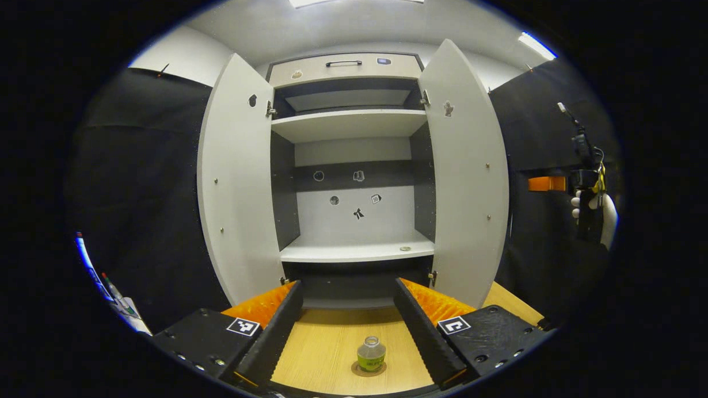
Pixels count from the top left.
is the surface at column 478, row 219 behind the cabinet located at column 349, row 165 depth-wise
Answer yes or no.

no

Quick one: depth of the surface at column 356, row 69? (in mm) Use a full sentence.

The estimated depth of the surface at column 356, row 69 from the camera is 467 millimeters.

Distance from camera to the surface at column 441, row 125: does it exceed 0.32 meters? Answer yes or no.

yes

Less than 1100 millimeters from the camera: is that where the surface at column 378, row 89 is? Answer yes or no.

yes

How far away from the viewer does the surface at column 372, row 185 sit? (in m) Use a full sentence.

Along the camera's viewing axis, the surface at column 372, row 185 is 0.78 meters out.

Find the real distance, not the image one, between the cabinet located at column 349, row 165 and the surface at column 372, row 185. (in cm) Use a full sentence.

The cabinet located at column 349, row 165 and the surface at column 372, row 185 sit about 14 centimeters from each other.

